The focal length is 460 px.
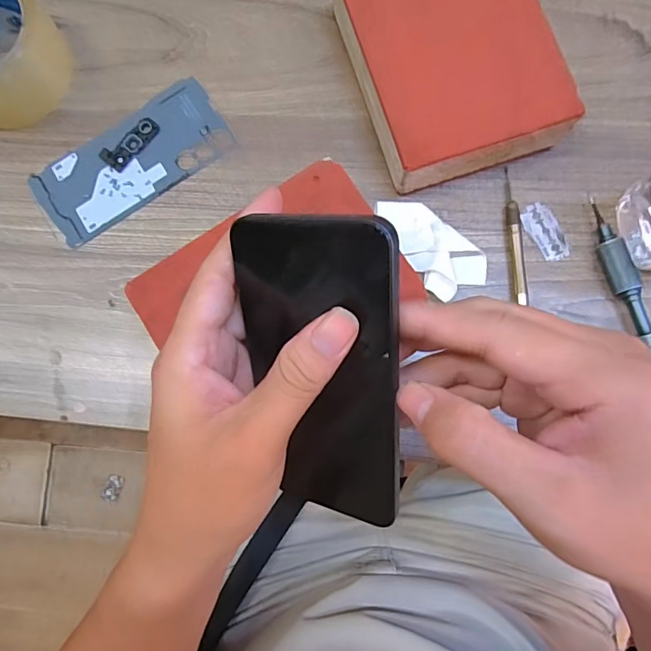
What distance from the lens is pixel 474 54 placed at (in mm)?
323

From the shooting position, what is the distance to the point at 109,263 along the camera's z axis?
335mm

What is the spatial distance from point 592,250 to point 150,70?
1.152 ft

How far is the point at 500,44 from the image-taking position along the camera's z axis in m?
0.323

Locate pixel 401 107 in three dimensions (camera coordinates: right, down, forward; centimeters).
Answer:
(4.7, -13.9, 31.3)

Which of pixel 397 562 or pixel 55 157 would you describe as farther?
pixel 397 562

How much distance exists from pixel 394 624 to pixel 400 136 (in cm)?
33.8

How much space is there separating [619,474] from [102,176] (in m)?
0.366

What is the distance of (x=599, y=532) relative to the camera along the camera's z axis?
0.161 m

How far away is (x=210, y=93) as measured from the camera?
35.9cm

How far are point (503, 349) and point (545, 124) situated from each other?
19.9cm

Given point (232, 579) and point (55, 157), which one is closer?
point (55, 157)

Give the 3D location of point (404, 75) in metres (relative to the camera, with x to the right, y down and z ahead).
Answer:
(0.049, -0.162, 0.318)

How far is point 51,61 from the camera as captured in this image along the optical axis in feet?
1.136

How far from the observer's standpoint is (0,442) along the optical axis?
1.030 m

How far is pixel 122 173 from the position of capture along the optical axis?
34.7 centimetres

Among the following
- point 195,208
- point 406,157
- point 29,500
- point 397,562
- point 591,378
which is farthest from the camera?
point 29,500

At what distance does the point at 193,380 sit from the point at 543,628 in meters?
0.395

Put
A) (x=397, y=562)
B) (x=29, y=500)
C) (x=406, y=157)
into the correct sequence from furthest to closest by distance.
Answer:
(x=29, y=500) → (x=397, y=562) → (x=406, y=157)

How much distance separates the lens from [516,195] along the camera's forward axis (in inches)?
13.37

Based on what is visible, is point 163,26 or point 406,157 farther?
point 163,26

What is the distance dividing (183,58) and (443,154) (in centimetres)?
21.9

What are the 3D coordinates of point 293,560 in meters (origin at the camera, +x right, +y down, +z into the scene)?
(-0.033, 0.226, 0.429)
